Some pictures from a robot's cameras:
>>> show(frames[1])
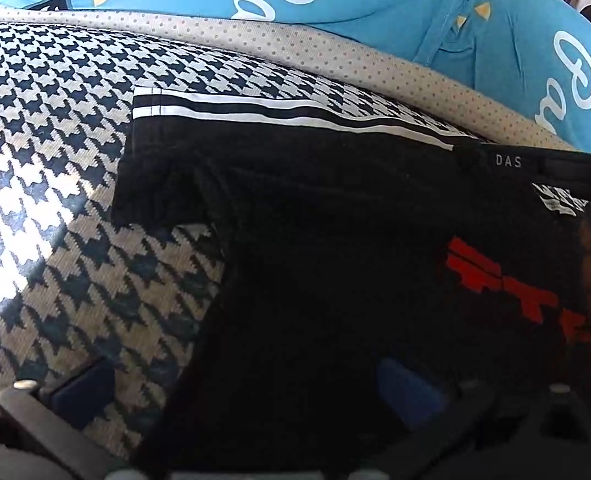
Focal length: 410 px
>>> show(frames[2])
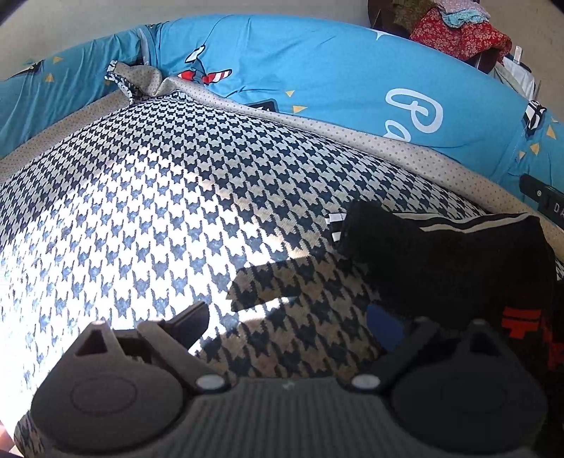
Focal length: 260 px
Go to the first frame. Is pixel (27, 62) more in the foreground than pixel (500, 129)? yes
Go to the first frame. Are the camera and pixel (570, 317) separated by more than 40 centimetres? no
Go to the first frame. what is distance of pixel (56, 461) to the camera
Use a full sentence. The distance between the lens and pixel (56, 461) is 5.8 centimetres.
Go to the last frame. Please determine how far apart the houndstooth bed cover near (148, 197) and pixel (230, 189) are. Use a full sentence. Measured in 3D, the distance from the houndstooth bed cover near (148, 197) to pixel (230, 189) is 8.6 centimetres.
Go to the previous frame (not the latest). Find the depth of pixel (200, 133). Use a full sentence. The camera sees pixel (200, 133) at a depth of 22.8 centimetres.
